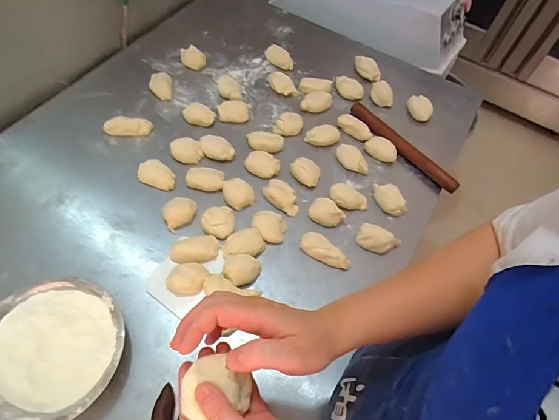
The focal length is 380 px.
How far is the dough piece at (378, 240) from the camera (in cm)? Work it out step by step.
Endpoints: (360, 227), (398, 245)
True size ≈ 7.5 cm
Size in the image = √((398 - 360)² + (245 - 227)²) = 42 px
Distance = focal length × true size / size in the image = 380 × 7.5 / 42 = 67.9 cm
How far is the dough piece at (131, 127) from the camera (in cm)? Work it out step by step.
Endpoints: (103, 125), (153, 128)
True size ≈ 10.0 cm
Size in the image = √((153 - 103)² + (128 - 125)²) = 50 px
Distance = focal length × true size / size in the image = 380 × 10.0 / 50 = 76.0 cm
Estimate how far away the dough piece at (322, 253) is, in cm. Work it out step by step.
Endpoints: (301, 238), (350, 263)
True size ≈ 9.3 cm
Size in the image = √((350 - 301)² + (263 - 238)²) = 55 px
Distance = focal length × true size / size in the image = 380 × 9.3 / 55 = 64.3 cm
